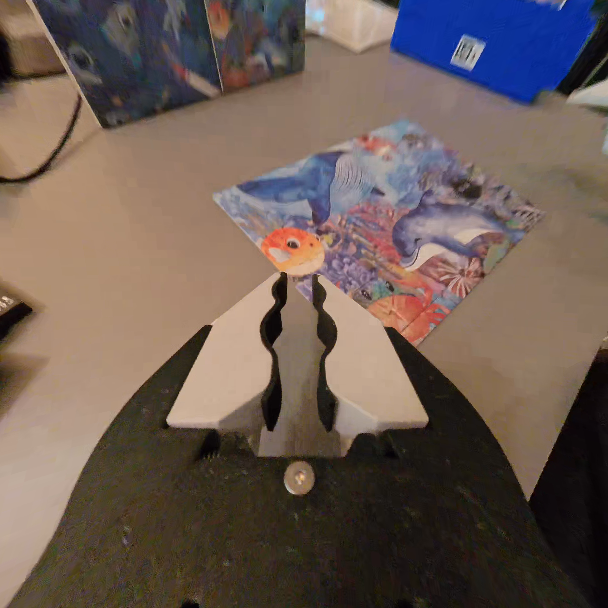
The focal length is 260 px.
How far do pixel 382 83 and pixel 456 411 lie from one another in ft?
1.68

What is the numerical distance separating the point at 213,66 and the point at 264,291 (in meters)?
0.34

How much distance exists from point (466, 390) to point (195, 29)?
1.410 ft

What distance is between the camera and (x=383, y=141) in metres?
0.32

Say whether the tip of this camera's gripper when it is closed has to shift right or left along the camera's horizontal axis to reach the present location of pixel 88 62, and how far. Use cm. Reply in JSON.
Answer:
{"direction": "left", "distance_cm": 19.3}

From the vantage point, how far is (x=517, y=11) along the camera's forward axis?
37.1cm

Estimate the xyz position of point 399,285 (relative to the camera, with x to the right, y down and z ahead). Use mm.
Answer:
(81, -16, 216)

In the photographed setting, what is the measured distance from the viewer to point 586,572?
0.14 metres

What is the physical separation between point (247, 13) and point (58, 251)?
1.105ft

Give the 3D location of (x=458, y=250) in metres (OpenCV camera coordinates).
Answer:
(0.149, -0.051, 0.245)

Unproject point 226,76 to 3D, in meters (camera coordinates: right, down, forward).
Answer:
(-0.096, -0.283, 0.317)

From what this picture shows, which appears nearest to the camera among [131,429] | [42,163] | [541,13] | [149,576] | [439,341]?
[149,576]

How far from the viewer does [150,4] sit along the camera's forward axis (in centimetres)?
23.6

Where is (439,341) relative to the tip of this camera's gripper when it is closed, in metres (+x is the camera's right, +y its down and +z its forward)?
(0.104, 0.043, 0.043)

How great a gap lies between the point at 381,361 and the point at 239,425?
0.05 meters

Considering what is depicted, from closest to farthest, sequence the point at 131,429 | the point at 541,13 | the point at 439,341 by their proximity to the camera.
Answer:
the point at 131,429 < the point at 439,341 < the point at 541,13

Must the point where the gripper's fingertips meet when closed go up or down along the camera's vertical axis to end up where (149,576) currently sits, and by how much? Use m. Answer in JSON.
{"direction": "down", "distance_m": 0.056}

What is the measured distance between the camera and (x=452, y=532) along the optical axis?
0.143ft

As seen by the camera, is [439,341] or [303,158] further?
[303,158]

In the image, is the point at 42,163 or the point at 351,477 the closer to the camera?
the point at 351,477

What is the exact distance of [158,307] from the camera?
0.585 feet

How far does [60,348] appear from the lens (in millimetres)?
157

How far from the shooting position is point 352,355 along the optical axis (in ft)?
0.28

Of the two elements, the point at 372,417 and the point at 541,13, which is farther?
the point at 541,13

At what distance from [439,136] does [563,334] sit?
0.945 feet

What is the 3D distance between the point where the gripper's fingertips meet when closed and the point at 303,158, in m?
0.20

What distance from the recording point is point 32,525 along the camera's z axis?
11.9cm
